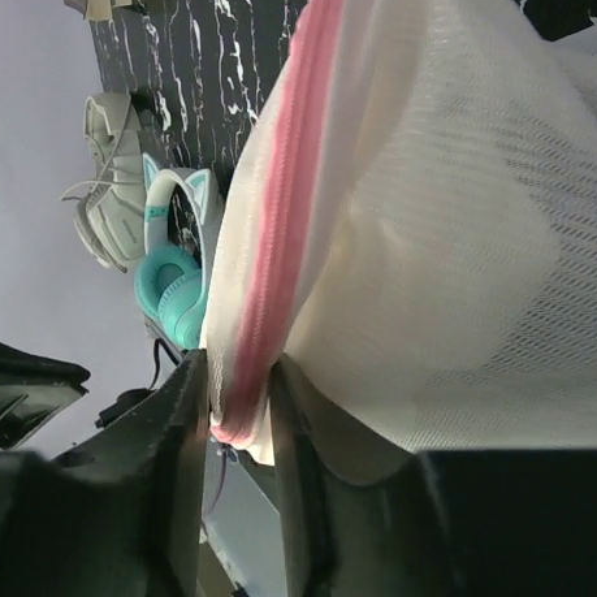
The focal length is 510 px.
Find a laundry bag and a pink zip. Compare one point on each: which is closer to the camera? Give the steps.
Laundry bag: at (438, 229), depth ≈ 15.2 cm
Pink zip: at (299, 122), depth ≈ 11.6 cm
Depths: 11.6 < 15.2
Closer: pink zip
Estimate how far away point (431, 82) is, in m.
0.151
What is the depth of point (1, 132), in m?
0.719
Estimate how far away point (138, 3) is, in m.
0.523
